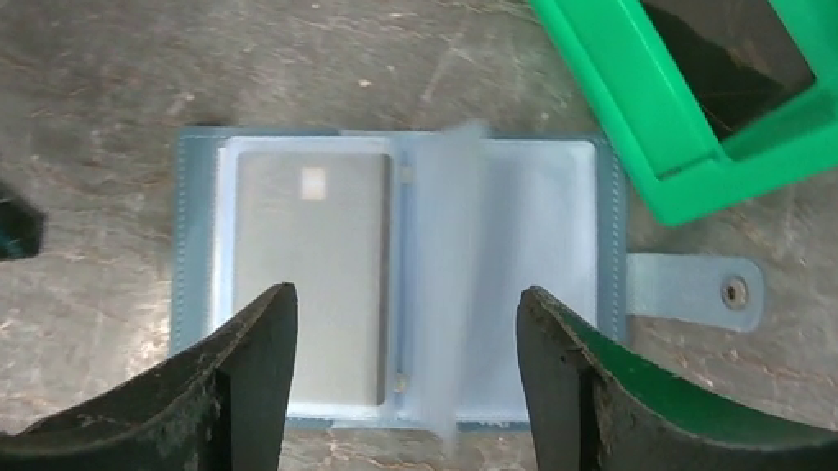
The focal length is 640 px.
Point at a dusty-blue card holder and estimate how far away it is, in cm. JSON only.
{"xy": [548, 232], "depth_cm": 22.6}
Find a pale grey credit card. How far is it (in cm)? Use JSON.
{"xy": [314, 269], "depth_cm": 21.9}
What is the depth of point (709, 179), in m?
0.184
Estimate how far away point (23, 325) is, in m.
0.230
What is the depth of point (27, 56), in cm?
23.4
